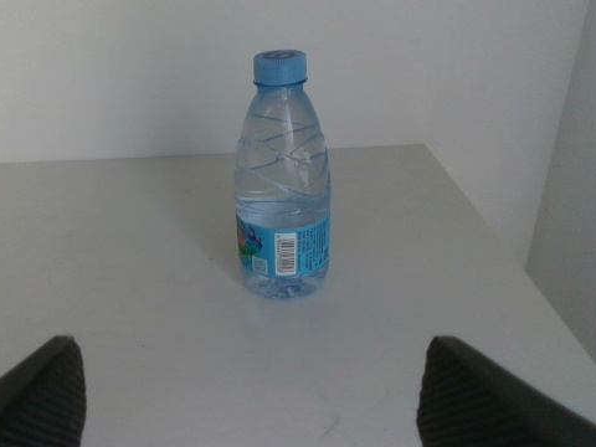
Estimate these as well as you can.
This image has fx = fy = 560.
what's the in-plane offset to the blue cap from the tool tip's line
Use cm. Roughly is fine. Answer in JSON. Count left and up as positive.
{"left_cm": -2, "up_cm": 4}
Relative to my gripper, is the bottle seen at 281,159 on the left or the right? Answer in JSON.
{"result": "right"}
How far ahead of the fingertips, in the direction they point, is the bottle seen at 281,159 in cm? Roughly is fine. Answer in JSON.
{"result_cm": 24}
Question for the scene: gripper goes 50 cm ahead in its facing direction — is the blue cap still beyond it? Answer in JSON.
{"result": false}
